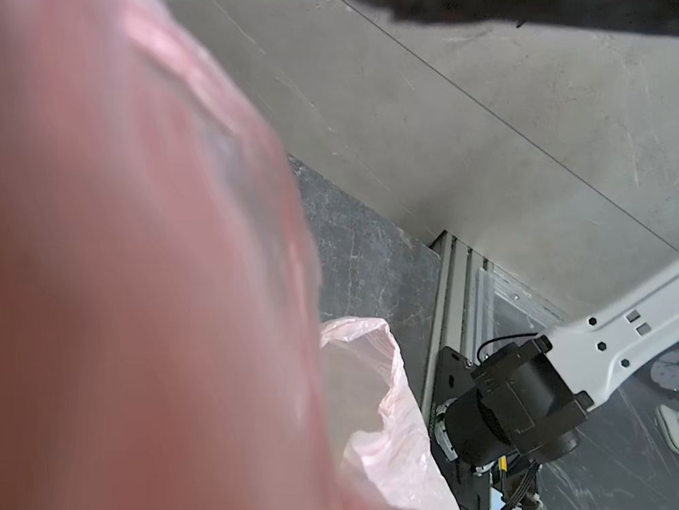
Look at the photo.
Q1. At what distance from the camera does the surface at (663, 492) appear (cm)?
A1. The camera is 58.2 cm from the surface at (663, 492).

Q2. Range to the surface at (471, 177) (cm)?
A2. 65.1 cm.

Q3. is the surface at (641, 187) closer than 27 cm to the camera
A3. no

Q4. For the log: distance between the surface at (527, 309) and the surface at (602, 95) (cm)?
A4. My estimate is 29.6 cm.

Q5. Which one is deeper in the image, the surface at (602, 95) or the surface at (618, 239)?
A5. The surface at (618, 239).

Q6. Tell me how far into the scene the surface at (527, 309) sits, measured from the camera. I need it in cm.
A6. That's 69.3 cm.

